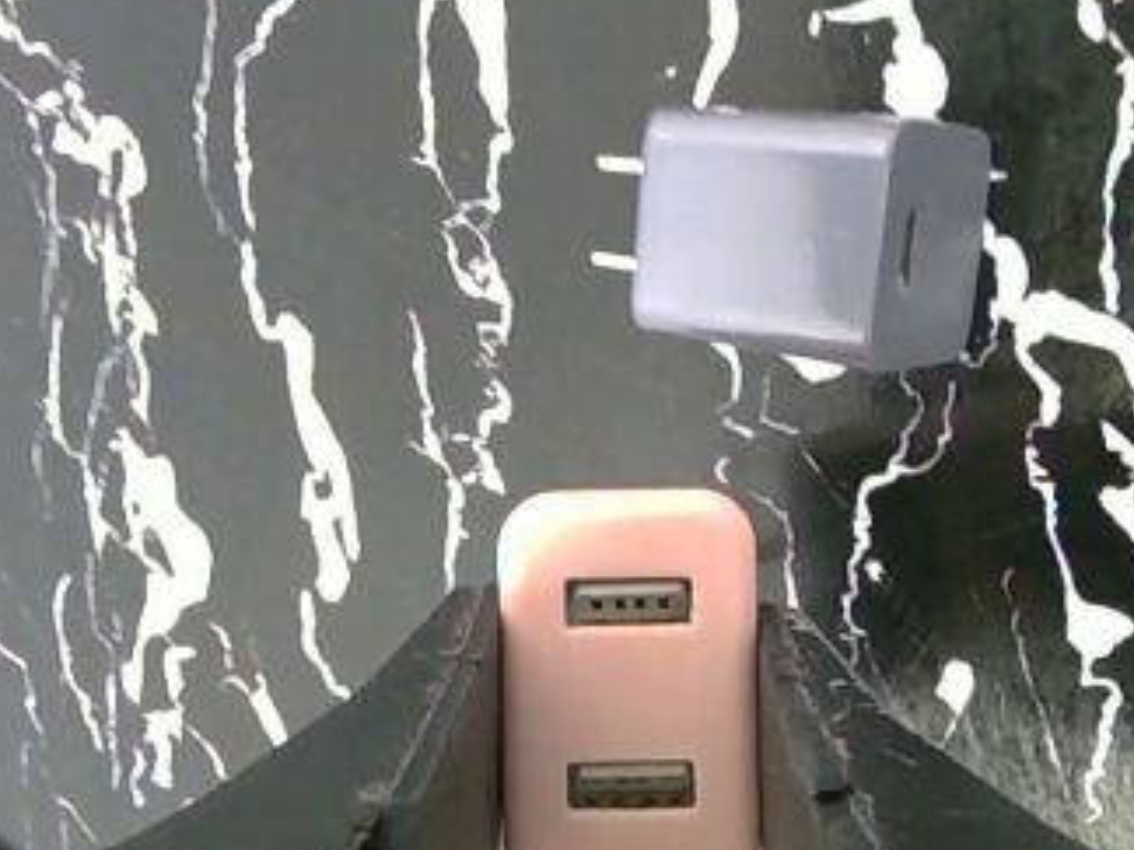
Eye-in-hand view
Operator: How about the small grey block at pixel 803,236, does it exceed 2 inches across? Yes or no?
Robot: no
Operator: Say how far the plug at pixel 624,585 is from the small grey block at pixel 803,236. Measure in inches. Roughly is fine. Reply in plain English.
Robot: Measured point to point, the plug at pixel 624,585 and the small grey block at pixel 803,236 are 2 inches apart.
Operator: the depth at the small grey block at pixel 803,236? Measure in inches. Roughly is fine. Reply in plain English.
Robot: The small grey block at pixel 803,236 has a depth from the camera of 6 inches.
Operator: Tell me how far into the scene the plug at pixel 624,585 sits, measured from the camera. Measure in inches. Roughly is fine. Reply in plain English.
Robot: Seen from the camera, the plug at pixel 624,585 lies at a depth of 5 inches.
